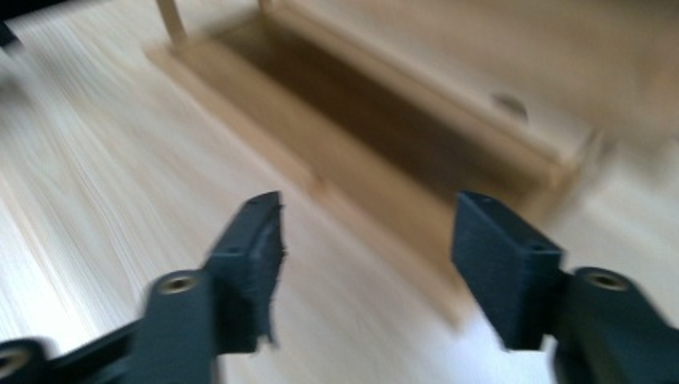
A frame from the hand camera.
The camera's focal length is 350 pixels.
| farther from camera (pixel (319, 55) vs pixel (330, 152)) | Pixel (319, 55) |
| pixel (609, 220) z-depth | 30.8 cm |
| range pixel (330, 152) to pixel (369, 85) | 11.3 cm |
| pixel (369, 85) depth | 40.4 cm |
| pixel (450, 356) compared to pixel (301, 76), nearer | Pixel (450, 356) |
